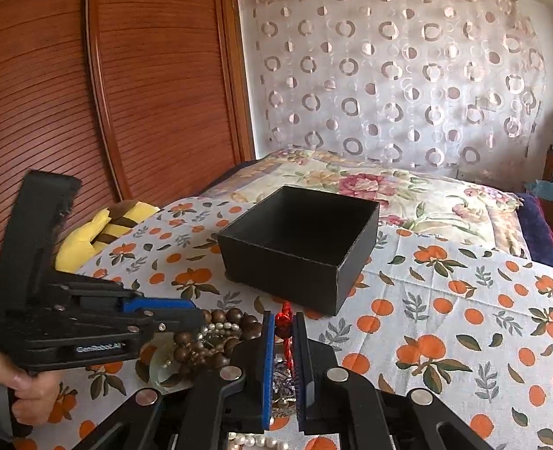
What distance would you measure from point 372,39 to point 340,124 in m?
0.766

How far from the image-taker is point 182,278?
0.980 feet

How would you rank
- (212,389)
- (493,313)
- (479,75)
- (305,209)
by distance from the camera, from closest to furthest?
(212,389) < (493,313) < (305,209) < (479,75)

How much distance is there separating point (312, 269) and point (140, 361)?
175mm

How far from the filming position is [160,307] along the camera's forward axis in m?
0.179

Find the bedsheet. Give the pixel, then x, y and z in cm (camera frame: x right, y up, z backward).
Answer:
[461, 331], at (16.5, -9.0, -18.6)

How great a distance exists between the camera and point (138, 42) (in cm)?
76.1

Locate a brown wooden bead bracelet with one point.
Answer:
(197,344)

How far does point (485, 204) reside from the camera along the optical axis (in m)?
0.915

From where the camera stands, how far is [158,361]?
0.198 m

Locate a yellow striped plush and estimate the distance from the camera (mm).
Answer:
(109, 230), 583 mm

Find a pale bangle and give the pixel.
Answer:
[158, 367]

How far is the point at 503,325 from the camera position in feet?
0.580

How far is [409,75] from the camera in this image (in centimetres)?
157.2

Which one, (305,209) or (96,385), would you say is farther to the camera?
(305,209)

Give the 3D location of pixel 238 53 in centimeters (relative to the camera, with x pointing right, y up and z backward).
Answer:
(-33.0, 149.8, -200.1)

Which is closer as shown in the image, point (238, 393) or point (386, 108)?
point (238, 393)

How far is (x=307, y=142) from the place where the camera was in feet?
7.366

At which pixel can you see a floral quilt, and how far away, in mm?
[395, 195], 1044 mm

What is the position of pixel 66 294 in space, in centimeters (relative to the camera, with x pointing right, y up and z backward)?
(-15.4, -4.5, -14.9)

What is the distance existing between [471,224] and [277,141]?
1.866 metres

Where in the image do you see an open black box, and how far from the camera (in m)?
(303,243), 0.320 m

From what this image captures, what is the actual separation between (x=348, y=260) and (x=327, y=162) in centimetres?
125.3
